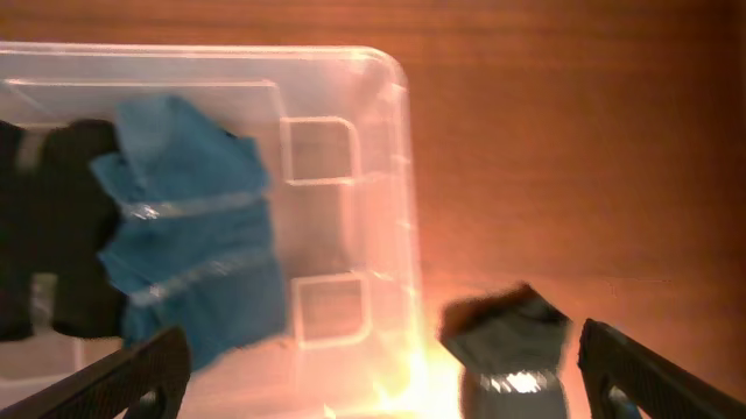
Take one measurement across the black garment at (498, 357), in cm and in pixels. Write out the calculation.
Actual size: about 12.4 cm
Edge pixels: (457, 357), (560, 357)
Size in pixels = 560 - 457 = 103 px
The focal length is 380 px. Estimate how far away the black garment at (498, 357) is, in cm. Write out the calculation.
Depth = focal length * actual size / size in pixels = 380 * 12.4 / 103 = 45.7 cm
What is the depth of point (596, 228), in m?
0.489
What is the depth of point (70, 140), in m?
0.321
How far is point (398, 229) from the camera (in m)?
0.310
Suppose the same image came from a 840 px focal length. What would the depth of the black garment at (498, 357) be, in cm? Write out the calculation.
Depth = focal length * actual size / size in pixels = 840 * 12.4 / 103 = 101.1 cm
